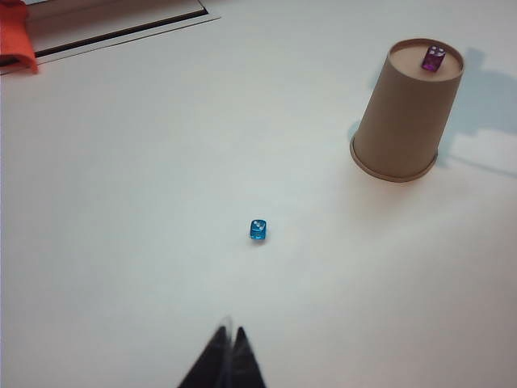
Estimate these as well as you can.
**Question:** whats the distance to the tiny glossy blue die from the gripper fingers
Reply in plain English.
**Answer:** Something like 17.6 cm.

